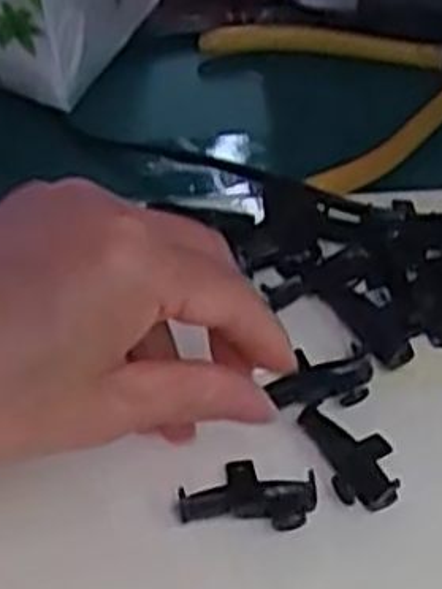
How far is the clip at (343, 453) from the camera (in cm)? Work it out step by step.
Edge pixels: (316, 408), (371, 511)
True size ≈ 3.8 cm
Size in pixels = √((371 − 316)² + (511 − 408)²) = 117 px
Focal length ≈ 1050 px
Distance = focal length × true size ÷ size in pixels = 1050 × 3.8 ÷ 117 = 34.1 cm
